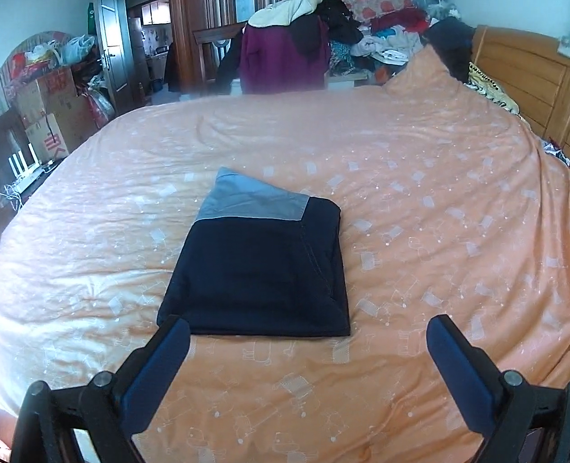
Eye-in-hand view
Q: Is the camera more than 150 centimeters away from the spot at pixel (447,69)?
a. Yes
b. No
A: b. No
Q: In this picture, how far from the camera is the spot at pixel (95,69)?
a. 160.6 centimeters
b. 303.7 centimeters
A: a. 160.6 centimeters
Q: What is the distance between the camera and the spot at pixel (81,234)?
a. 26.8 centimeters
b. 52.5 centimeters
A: b. 52.5 centimeters
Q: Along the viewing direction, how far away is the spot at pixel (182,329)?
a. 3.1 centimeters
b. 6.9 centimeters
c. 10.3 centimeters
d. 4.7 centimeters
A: c. 10.3 centimeters
